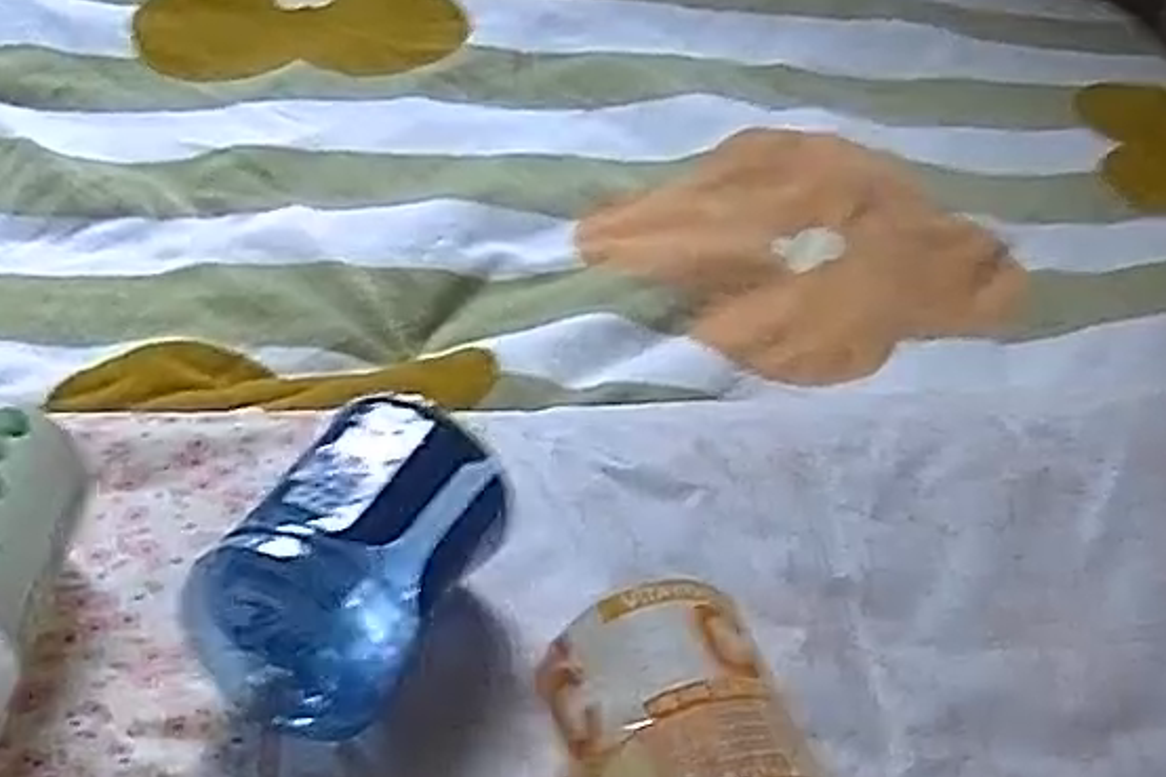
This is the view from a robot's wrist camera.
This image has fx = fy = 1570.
With pixel x growing to the right, is the x of the yellow cup seen at (697, 771) minus the x of the blue cup seen at (350, 565) negative or positive?
Positive
To protect a centred gripper from the blue cup seen at (350, 565), on which side should a bumper pad go, right or left?
Left
